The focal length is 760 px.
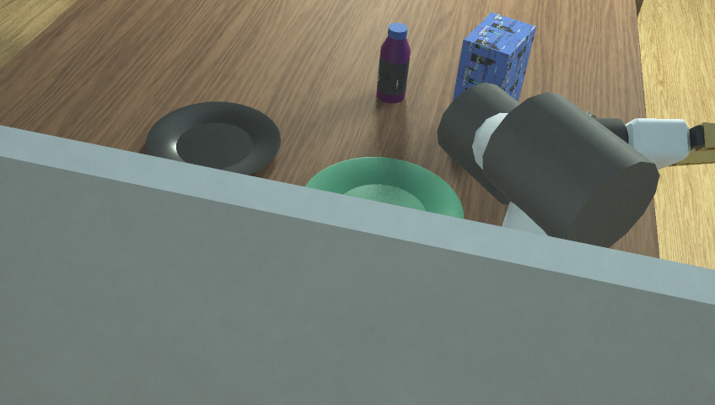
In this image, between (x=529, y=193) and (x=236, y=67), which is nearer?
(x=529, y=193)

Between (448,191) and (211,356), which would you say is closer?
(211,356)

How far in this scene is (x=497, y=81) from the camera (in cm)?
106.4

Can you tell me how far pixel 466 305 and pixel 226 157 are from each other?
819 mm

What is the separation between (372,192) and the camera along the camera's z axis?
106.4 centimetres

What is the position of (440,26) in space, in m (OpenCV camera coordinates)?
(0.157, -0.333, 1.442)

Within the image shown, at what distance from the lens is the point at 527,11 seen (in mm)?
1510

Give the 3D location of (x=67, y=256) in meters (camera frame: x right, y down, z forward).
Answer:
(-0.140, 0.026, 0.368)

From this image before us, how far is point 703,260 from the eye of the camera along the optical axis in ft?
7.021

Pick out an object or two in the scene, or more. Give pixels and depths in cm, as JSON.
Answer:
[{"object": "bottle", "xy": [394, 65], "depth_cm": 119.2}, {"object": "plate", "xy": [216, 137], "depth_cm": 113.7}]

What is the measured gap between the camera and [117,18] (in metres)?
1.387

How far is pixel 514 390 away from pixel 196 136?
2.823 feet

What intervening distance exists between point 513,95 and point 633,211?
24.26 inches

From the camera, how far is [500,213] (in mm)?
1056

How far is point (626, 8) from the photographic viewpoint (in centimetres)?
154.9

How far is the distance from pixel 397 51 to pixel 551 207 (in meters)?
0.707

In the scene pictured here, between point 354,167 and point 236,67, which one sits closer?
point 354,167

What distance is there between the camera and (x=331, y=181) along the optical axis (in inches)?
41.93
